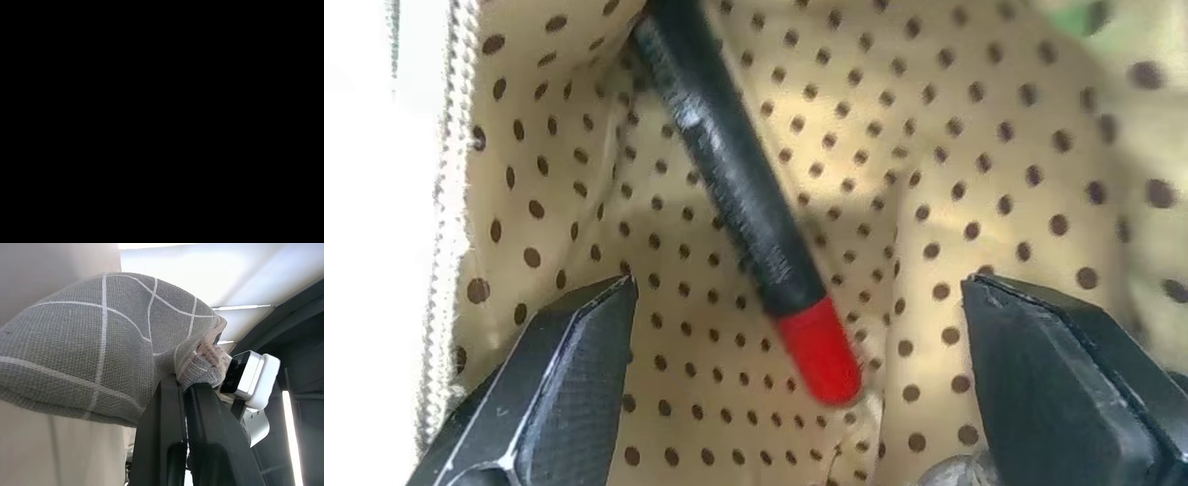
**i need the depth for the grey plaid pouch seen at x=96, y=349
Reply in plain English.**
Somewhere near 3.3 inches.

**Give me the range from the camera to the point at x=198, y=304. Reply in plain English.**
Looks like 6.1 inches.

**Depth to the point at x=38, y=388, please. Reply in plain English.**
I'd say 2.9 inches.

